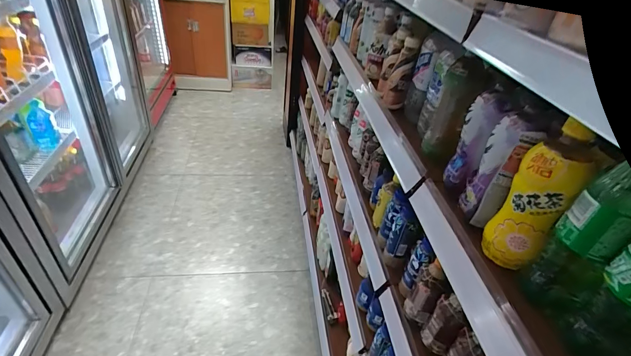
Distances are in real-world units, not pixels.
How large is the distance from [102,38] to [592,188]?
2.682 metres

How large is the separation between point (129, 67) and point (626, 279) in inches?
109.04

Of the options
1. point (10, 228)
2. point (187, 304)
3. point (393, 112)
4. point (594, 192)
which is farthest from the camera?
point (187, 304)

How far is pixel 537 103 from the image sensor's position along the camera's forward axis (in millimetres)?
423

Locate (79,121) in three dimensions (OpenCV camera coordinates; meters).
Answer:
(-1.229, -0.295, 1.783)

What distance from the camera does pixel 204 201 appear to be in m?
2.427

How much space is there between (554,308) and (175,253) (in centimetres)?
188.2

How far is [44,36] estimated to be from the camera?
57.66 inches

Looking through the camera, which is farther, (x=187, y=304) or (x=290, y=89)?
(x=290, y=89)

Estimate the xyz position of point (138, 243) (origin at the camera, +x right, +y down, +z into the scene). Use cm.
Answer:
(-100.4, 37.2, 193.9)

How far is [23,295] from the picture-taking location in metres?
1.203

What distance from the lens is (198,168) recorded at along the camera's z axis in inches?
109.00

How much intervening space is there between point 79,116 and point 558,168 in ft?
6.747

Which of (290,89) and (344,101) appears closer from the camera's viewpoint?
(344,101)

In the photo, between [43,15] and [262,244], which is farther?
[262,244]

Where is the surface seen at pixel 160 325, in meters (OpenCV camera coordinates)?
(-0.704, 0.671, 1.555)

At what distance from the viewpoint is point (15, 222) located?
110.4cm

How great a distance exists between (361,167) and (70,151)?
1752 mm

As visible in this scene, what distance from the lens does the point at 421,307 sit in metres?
0.665

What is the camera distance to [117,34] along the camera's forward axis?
7.131 ft

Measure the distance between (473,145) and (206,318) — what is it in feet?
4.937

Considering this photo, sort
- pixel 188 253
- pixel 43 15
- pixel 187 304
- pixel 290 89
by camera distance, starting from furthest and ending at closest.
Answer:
pixel 290 89, pixel 188 253, pixel 187 304, pixel 43 15

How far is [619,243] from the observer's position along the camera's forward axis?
32.3 centimetres
